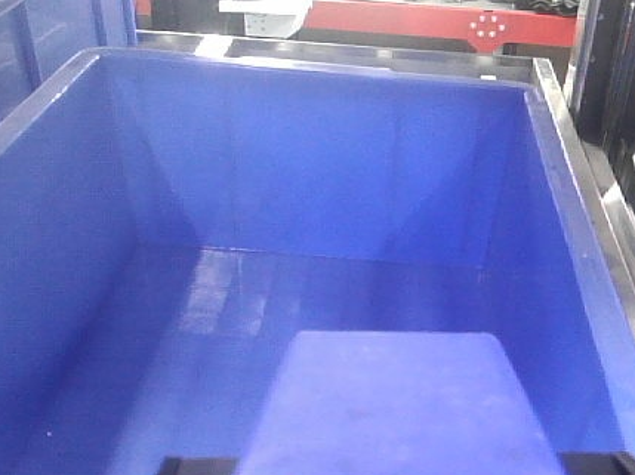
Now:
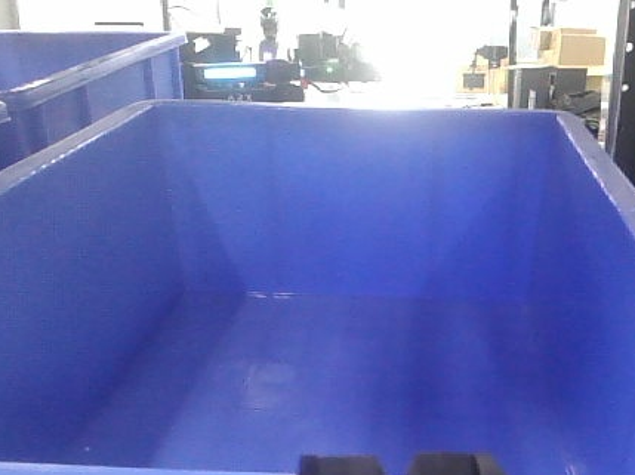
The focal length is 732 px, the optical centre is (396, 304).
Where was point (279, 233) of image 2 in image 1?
[236, 190]
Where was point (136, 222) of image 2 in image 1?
[88, 190]
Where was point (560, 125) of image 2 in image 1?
[524, 101]
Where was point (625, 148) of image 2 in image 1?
[595, 83]
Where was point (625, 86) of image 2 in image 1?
[601, 15]
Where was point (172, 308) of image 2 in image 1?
[127, 266]
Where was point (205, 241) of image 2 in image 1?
[159, 197]
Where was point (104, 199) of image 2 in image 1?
[53, 177]
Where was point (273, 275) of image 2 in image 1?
[230, 232]
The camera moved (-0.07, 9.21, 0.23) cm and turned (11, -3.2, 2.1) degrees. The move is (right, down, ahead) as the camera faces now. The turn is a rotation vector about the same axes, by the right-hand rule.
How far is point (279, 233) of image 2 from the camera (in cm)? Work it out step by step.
Match in image 1: (236, 190)
Lens distortion: small
With the camera's turn undone = (236, 190) rotated by (-11, 3.2, -2.1) degrees = (278, 337)
Shift in y = 337 − 233 = 104 px
Pixels from centre = 337 − 304 = 33 px
Depth = (focal length × move down − pixels from centre × move ahead) ÷ shift = (732 × 9.21 − 33 × 0.23) ÷ 104 = (6741.72 − 7.59) ÷ 104 = 6734.13 ÷ 104 = 64.8 cm
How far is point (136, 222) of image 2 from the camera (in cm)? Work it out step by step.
Match in image 1: (88, 190)
Lens distortion: small
With the camera's turn undone = (88, 190) rotated by (-11, 3.2, -2.1) degrees = (137, 343)
Shift in y = 343 − 222 = 121 px
Pixels from centre = 343 − 304 = 39 px
Depth = (focal length × move down − pixels from centre × move ahead) ÷ shift = (732 × 9.21 − 39 × 0.23) ÷ 121 = (6741.72 − 8.97) ÷ 121 = 6732.75 ÷ 121 = 55.6 cm
